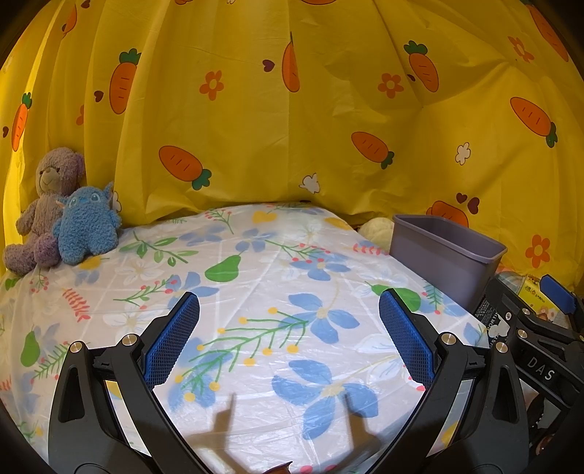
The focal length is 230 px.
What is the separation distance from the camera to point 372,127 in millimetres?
591

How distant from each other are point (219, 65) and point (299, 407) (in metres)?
0.653

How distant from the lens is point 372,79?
50.2 centimetres

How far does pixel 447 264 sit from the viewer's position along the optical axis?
29.5 centimetres

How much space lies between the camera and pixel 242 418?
0.144 m

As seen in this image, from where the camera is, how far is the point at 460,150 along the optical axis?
46.6 centimetres

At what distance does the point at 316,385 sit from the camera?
0.599 feet

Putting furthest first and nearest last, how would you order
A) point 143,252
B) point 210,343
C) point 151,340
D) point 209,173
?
point 209,173, point 143,252, point 210,343, point 151,340

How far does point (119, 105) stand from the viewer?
365 mm

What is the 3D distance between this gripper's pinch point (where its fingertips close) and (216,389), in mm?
145

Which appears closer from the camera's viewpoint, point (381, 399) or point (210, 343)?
point (381, 399)

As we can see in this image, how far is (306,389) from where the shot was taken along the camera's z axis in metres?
0.178

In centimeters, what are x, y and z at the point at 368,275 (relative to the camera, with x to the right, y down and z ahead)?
(13.6, 7.3, 35.8)

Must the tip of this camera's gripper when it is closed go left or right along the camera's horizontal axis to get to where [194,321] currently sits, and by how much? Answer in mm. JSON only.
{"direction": "left", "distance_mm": 47}

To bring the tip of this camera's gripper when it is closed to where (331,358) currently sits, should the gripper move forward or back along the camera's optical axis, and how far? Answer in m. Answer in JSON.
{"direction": "forward", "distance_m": 0.083}

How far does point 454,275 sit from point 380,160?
18.52 inches

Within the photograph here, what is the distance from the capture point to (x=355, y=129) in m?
0.594

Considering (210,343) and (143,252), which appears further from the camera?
(143,252)

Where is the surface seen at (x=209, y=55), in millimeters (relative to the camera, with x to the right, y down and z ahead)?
(-205, -456, 409)

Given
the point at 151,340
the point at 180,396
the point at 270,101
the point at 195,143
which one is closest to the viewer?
the point at 151,340

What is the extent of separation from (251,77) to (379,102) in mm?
389

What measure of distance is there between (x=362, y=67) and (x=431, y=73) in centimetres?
20.6

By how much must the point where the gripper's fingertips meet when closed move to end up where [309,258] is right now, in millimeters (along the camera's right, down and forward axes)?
(37, 13, 276)

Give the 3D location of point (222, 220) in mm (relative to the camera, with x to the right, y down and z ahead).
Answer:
(-162, -28, 525)

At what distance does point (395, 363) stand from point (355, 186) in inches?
21.98

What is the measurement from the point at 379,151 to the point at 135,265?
2.353 feet

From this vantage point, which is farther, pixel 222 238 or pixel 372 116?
pixel 372 116
